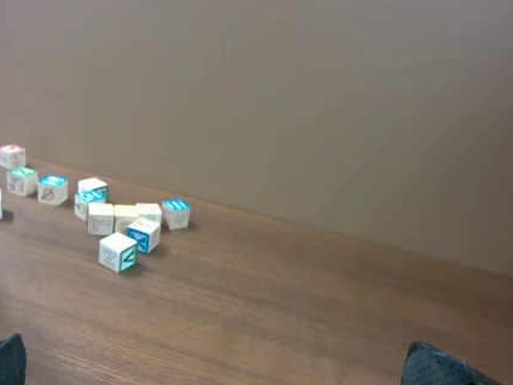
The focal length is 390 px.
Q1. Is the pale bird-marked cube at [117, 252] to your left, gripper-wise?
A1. yes

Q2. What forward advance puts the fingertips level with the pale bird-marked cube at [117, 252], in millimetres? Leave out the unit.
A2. 293

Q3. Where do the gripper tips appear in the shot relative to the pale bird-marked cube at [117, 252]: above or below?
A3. below

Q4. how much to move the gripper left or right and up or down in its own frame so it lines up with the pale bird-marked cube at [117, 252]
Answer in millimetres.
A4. 106 left, 139 down

